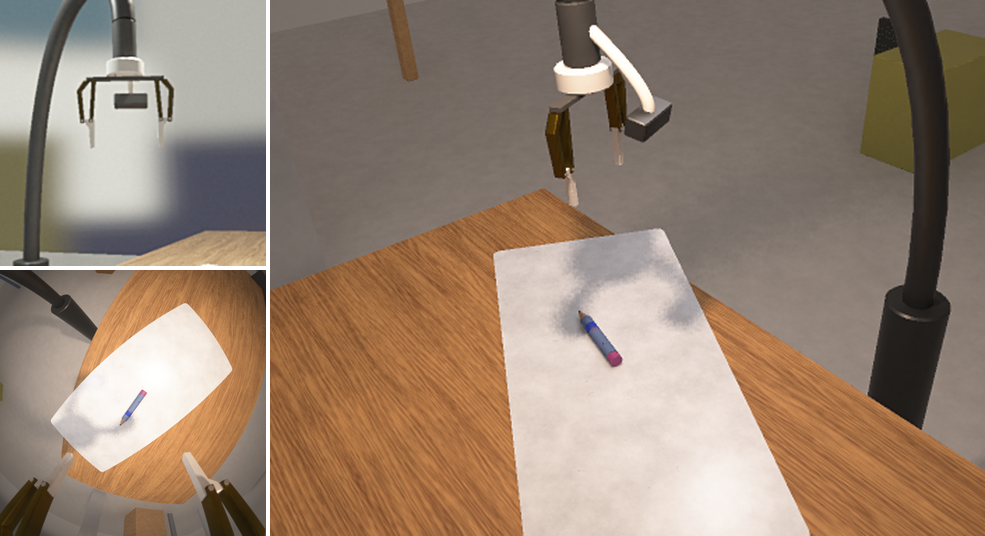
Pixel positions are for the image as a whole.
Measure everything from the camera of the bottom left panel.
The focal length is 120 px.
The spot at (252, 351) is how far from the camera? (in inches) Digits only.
11.2

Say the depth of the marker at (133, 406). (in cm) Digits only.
33.2

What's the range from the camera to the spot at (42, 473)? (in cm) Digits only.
131.5

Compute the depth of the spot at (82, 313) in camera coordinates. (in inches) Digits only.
14.2

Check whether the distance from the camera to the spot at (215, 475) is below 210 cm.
Yes

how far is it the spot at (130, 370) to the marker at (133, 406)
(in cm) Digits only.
10.3

